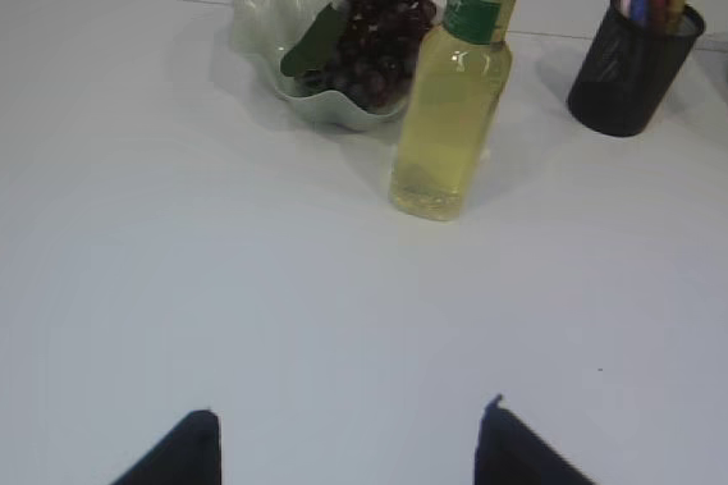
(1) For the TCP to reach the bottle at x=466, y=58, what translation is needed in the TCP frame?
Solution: 0.076 m to the right, 0.064 m up, 0.318 m forward.
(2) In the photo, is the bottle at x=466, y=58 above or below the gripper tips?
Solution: Above.
